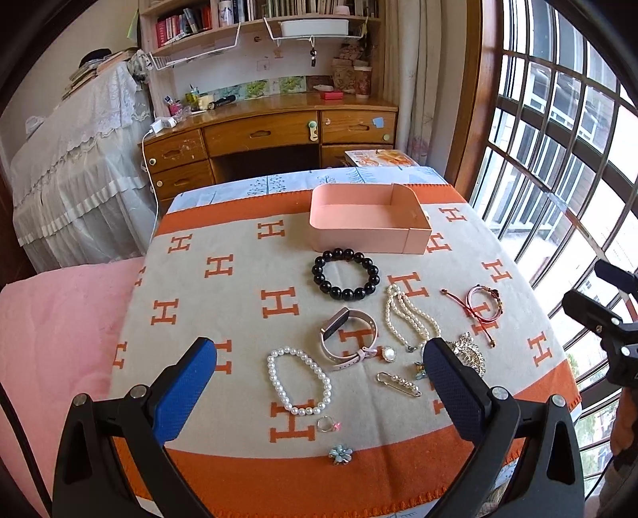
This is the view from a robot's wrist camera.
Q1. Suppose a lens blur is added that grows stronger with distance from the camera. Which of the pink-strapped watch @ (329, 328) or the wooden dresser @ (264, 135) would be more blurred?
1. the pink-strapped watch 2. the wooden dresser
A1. 2

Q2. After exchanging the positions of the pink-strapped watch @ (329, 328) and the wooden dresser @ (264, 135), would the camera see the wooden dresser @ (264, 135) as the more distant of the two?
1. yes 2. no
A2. 2

